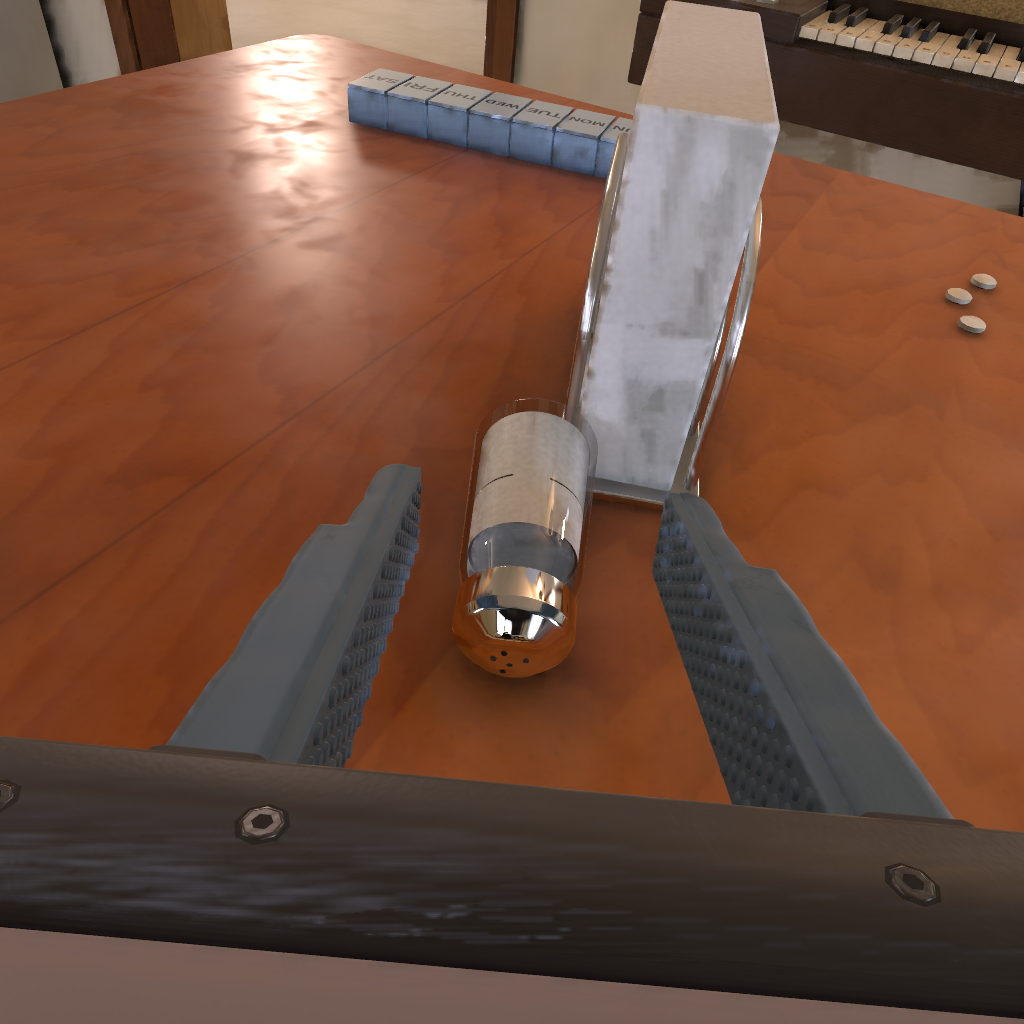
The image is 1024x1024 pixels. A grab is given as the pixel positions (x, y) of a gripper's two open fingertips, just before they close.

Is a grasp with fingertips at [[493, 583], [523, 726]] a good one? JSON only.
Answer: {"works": true}

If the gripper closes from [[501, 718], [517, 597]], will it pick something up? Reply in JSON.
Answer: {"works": true}

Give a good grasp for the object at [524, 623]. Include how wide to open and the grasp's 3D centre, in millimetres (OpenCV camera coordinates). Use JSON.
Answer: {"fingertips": [[372, 619], [652, 658]], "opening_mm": 80, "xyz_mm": [0, 36, 220]}

